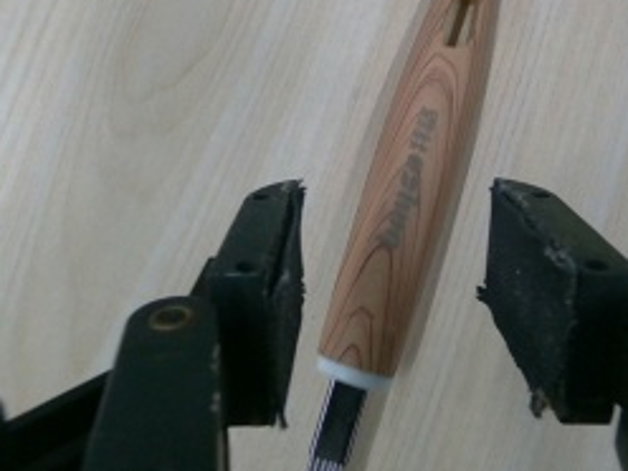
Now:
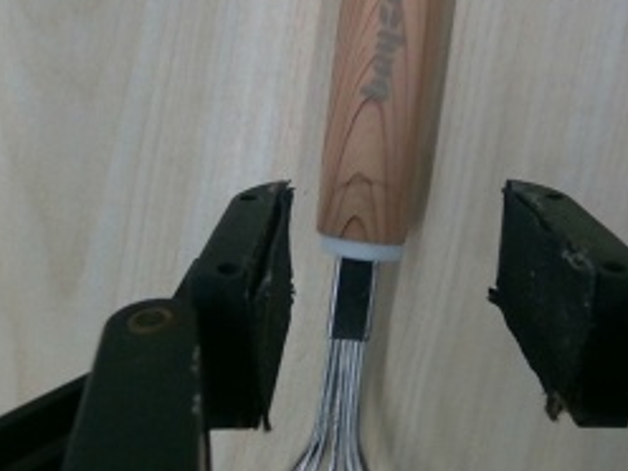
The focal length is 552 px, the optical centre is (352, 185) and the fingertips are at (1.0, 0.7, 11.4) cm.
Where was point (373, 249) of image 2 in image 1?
[365, 376]
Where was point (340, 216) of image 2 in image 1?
[341, 342]
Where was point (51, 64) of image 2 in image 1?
[121, 169]
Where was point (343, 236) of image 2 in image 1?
[340, 360]
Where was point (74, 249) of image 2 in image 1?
[96, 331]
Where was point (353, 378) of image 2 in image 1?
out of view
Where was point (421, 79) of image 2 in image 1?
[428, 236]
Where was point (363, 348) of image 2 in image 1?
[342, 469]
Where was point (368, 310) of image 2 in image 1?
[352, 435]
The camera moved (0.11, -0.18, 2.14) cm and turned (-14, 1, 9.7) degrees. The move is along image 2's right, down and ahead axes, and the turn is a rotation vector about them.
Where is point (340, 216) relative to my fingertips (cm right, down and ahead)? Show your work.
Match in image 1: (341, 342)
Lens distortion: small
Without the rotation = (341, 342) rotated by (14, -1, -9.7) degrees = (346, 204)
Disparity in y = 204 - 216 = -12 px
Pixels from centre = 204 - 185 = 19 px
Depth = (focal length * move down - pixels from centre * move ahead) / disparity = (552 * (-0.18) - 19 * 2.14) / (-12) = (-99.36 - 40.66) / (-12) = -140.02 / (-12) = 11.7 cm
Right of the camera = (x - centre x) * depth / focal length = (340 - 352) * 11.7 / 552 = -0.3 cm
Down from the camera = (y - centre y) * depth / focal length = (216 - 185) * 11.7 / 552 = 0.7 cm
Offset = (right, down, depth) - fingertips = (-0.3, 0.7, 11.7) - (1.0, 0.7, 11.4) = (-1.3, 0.0, 0.3) cm
Between the fingers? yes
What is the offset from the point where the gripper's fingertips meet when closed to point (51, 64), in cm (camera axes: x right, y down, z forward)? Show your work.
Match in image 1: (121, 169)
Lens distortion: small
Without the rotation = (121, 169) rotated by (14, -1, -9.7) degrees = (92, 73)
Disparity in x = 92 - 51 = 41 px
Pixels from centre = 92 - 352 = -260 px
Depth = (focal length * move right - pixels from centre * move ahead) / disparity = (552 * 0.11 - (-260) * 2.14) / 41 = (60.72 - (-556.4)) / 41 = 617.12 / 41 = 15.1 cm
Right of the camera = (x - centre x) * depth / focal length = (51 - 352) * 15.1 / 552 = -8.2 cm
Down from the camera = (y - centre y) * depth / focal length = (64 - 185) * 15.1 / 552 = -3.3 cm
Offset = (right, down, depth) - fingertips = (-8.2, -3.3, 15.1) - (1.0, 0.7, 11.4) = (-9.2, -4.0, 3.7) cm
Between the fingers? no
